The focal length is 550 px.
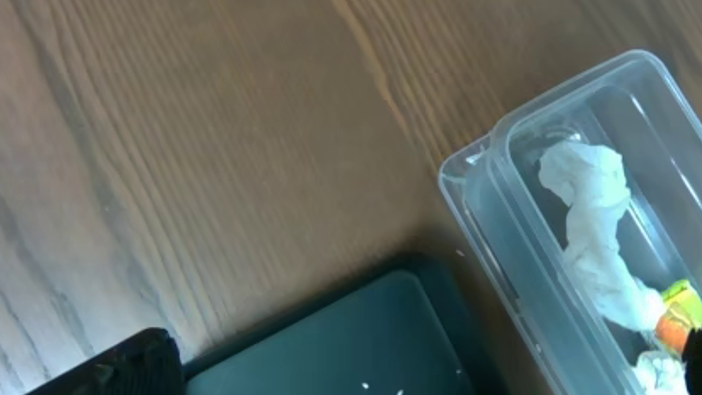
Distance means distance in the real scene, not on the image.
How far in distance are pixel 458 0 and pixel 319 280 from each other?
24.3 cm

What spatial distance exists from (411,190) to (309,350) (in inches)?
4.93

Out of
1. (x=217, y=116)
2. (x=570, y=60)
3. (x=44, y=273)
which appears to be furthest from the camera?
(x=570, y=60)

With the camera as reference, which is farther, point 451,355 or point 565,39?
point 565,39

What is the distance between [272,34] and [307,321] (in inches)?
7.91

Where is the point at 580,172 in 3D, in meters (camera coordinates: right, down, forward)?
(0.164, -0.018, 0.375)

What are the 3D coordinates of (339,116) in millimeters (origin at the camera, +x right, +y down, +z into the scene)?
(-7, -58, 395)

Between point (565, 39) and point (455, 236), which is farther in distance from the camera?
point (565, 39)

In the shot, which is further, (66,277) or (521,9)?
(521,9)

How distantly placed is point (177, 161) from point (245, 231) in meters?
0.063

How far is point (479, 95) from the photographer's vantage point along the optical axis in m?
0.412

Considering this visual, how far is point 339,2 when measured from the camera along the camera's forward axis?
412 millimetres

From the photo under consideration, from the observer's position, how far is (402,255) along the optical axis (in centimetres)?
38.0

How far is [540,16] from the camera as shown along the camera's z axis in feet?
1.426

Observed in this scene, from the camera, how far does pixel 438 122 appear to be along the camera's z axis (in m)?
0.404

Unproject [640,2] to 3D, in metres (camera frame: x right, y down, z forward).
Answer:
(0.258, -0.174, 0.452)

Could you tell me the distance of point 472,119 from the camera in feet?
1.337

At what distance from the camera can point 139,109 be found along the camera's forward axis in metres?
0.378

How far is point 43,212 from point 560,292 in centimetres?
32.4

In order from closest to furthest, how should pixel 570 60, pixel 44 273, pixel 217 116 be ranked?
1. pixel 44 273
2. pixel 217 116
3. pixel 570 60

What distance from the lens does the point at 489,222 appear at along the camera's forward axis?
14.99 inches

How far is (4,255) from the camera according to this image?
1.155 ft

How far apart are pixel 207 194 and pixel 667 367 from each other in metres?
0.326
